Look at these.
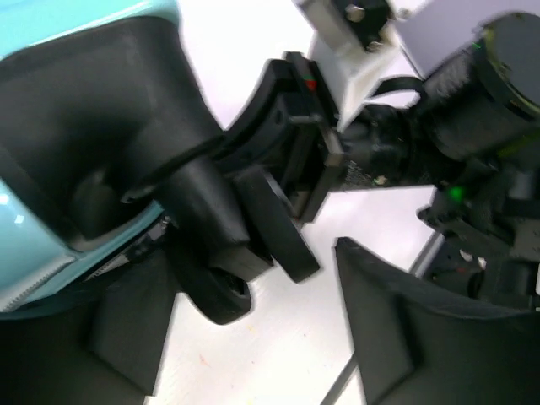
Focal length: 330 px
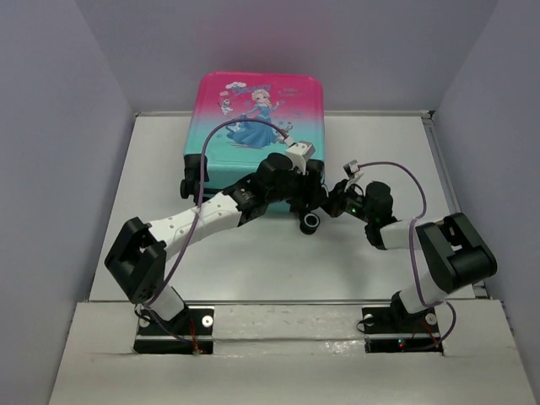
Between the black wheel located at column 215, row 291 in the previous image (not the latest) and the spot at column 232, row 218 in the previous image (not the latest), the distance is 3.2 centimetres.
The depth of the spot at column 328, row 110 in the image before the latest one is 17.5 centimetres.
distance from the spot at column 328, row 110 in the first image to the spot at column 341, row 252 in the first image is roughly 7.7 centimetres
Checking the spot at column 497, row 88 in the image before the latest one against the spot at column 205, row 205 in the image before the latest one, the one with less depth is the spot at column 205, row 205 in the image before the latest one.
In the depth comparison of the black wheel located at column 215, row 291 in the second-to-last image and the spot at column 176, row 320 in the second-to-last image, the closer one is the black wheel located at column 215, row 291 in the second-to-last image.
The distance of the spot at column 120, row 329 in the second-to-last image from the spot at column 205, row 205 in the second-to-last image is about 4.7 centimetres.
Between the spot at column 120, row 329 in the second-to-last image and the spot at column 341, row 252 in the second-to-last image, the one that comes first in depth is the spot at column 120, row 329 in the second-to-last image.
